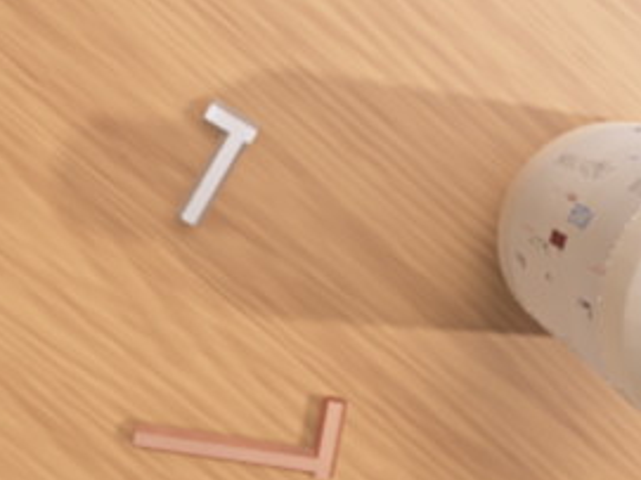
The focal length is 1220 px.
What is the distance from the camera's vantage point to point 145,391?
1.176ft

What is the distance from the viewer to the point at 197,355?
0.358m

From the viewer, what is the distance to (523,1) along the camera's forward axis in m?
0.349

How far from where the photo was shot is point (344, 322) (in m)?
0.360

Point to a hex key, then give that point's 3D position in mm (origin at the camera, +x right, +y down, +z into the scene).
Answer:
(218, 159), at (-29, -22, 342)

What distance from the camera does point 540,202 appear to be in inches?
12.79

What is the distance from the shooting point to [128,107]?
0.345m
